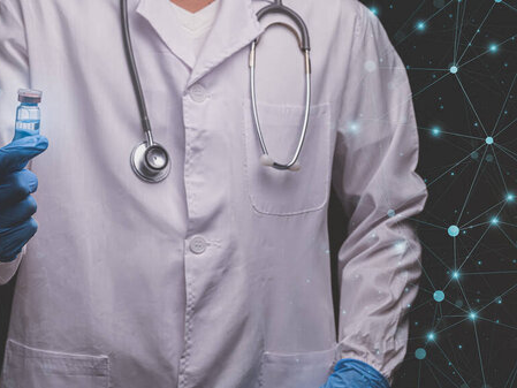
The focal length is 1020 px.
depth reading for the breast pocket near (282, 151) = 43.1in
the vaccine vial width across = 0.8in
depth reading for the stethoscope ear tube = 42.1in
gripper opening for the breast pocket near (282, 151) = 4.6in
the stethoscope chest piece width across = 1.7in
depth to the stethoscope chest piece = 40.9in
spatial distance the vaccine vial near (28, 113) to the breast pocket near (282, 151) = 11.9in
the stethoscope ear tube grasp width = 2.4in
